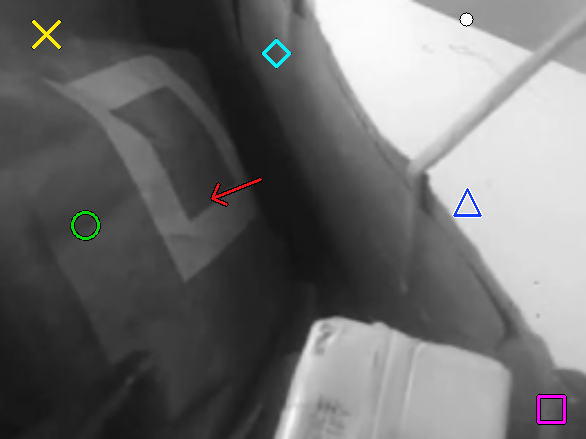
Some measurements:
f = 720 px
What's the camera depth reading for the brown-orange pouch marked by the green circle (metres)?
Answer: 0.19 m
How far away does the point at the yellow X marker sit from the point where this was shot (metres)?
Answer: 0.22 m
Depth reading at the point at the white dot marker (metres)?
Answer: 0.63 m
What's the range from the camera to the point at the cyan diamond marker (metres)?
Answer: 0.23 m
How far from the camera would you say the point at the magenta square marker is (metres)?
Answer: 0.10 m
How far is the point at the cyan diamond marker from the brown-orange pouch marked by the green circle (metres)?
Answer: 0.08 m
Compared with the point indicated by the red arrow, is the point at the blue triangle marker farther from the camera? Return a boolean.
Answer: true
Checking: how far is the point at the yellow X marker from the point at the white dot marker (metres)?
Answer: 0.48 m
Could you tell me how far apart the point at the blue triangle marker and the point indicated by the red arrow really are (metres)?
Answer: 0.27 m
